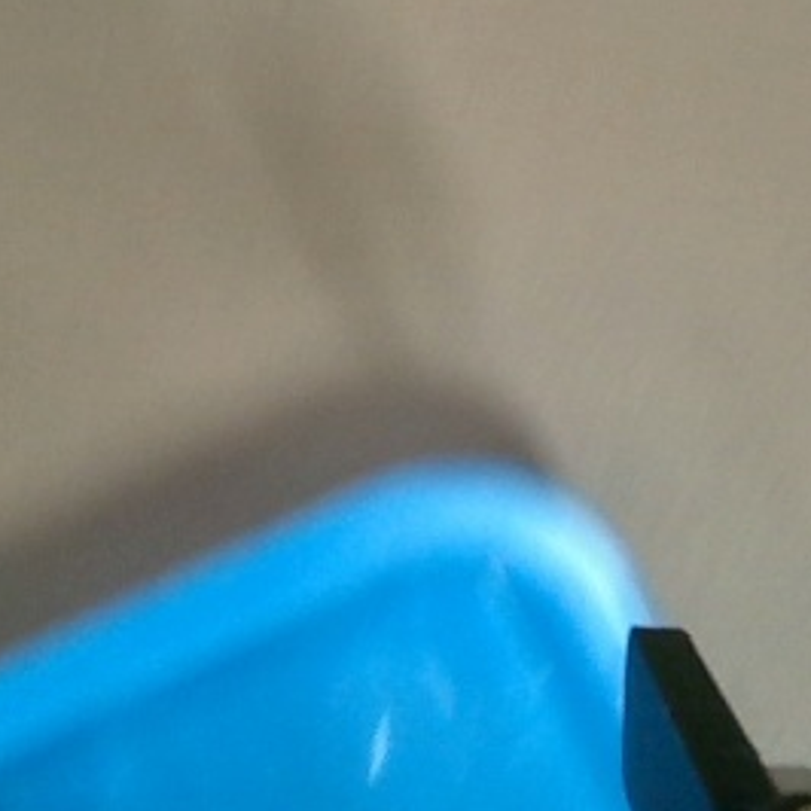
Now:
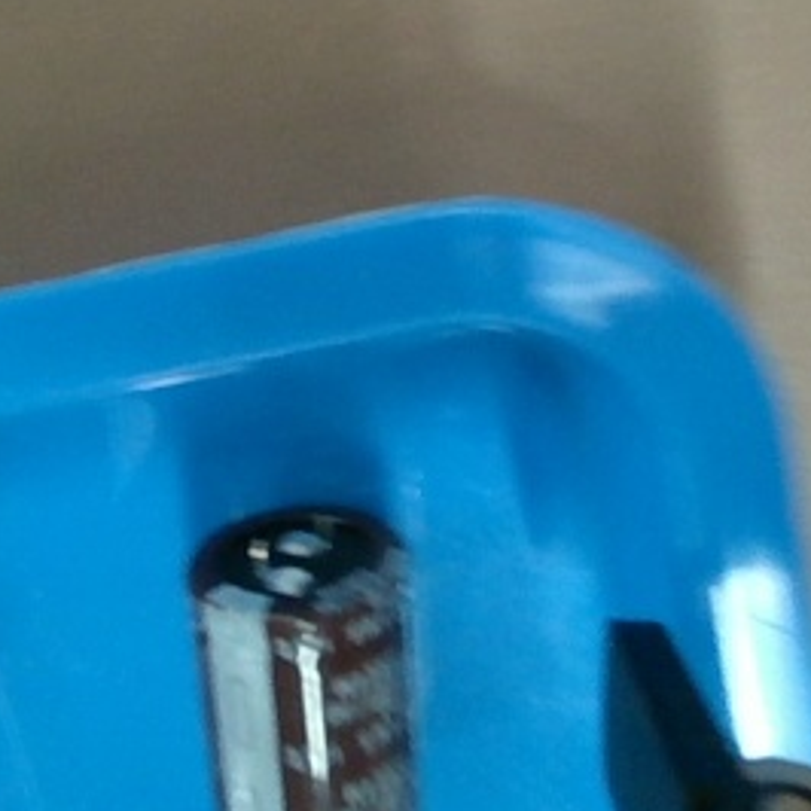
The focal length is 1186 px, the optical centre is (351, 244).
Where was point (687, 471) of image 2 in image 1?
[566, 627]
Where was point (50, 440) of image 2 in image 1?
[141, 714]
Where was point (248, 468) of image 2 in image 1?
[284, 696]
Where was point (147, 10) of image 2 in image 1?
[144, 406]
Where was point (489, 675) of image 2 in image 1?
[489, 798]
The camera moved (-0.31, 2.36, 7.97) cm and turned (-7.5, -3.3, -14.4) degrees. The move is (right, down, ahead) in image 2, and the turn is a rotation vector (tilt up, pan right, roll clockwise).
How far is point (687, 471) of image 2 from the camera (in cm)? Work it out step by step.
Same point in image 1: (566, 627)
Lens distortion: small
Corrected for the turn = (566, 627) rotated by (7.5, 3.3, 14.4) degrees = (547, 514)
Parallax in x = 547 - 687 = -140 px
Pixels from centre = 547 - 351 = 196 px
Depth = (focal length × move right - pixels from centre × move ahead) / parallax = (1186 × (-0.31) - 196 × 7.97) / (-140) = (-367.66 - 1562.12) / (-140) = -1929.78 / (-140) = 13.8 cm
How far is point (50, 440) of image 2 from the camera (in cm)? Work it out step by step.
Same point in image 1: (141, 714)
Lens distortion: small
Corrected for the turn = (141, 714) rotated by (7.5, 3.3, 14.4) degrees = (131, 486)
Parallax in x = 131 - 50 = 81 px
Pixels from centre = 131 - 351 = -220 px
Depth = (focal length × move right - pixels from centre × move ahead) / parallax = (1186 × (-0.31) - (-220) × 7.97) / 81 = (-367.66 - (-1753.4)) / 81 = 1385.74 / 81 = 17.1 cm
